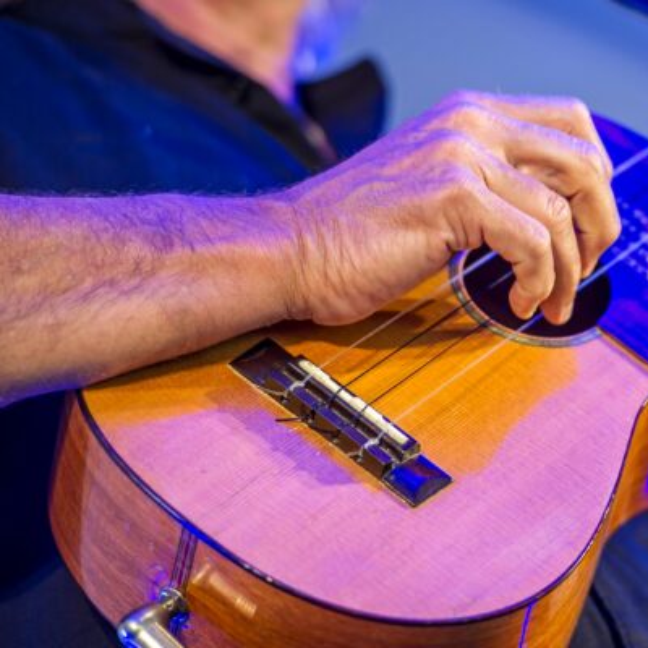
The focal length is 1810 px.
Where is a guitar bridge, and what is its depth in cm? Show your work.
Position in the image: (342, 420)
Endpoints: (248, 350), (438, 491)
Size in pixels = sqrt((438 - 248)**2 + (491 - 350)**2) = 237 px
Actual size ~ 9.1 cm
Distance from the camera = focal length * actual size / size in pixels = 1810 * 9.1 / 237 = 69.5 cm
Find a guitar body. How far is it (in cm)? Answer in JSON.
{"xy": [465, 413], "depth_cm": 72.2}
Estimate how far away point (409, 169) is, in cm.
72.9
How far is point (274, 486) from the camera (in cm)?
66.5
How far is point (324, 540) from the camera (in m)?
0.654
